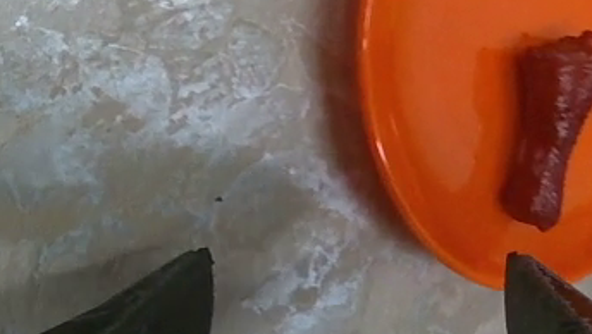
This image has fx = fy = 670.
the dark red scrap lateral offset from the jaws: 2.3 inches to the right
the dark red scrap forward distance from tips along the gripper's pointing direction: 2.4 inches
